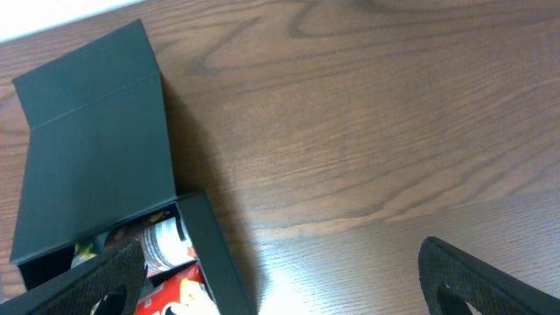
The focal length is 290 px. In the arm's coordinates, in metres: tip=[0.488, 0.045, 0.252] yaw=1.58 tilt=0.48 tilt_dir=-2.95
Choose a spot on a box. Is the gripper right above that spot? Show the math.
Box: at (98, 178)
Going straight down, the gripper lands at: (298, 192)
Gap right in the image ≈ -0.225 m
Gap up in the image ≈ 0.017 m
Image right, in the arm's axes = (cos(yaw), sin(yaw)) = (cos(1.58), sin(1.58)) = (-0.009, 1.000)
Image up, in the arm's axes = (-sin(yaw), cos(yaw)) = (-1.000, -0.009)
Move = gap right × image right + gap up × image up = -0.225 × (-0.009, 1.000) + 0.017 × (-1.000, -0.009) = (-0.015, -0.225) m
New position = tip + move = (0.488, 0.045) + (-0.015, -0.225) = (0.473, -0.180) m
Length of the move = √((-0.015)² + (-0.225)²) = 0.225 m
Lined up (within 0.02 m)? 0.225 ≥ 0.02, so no
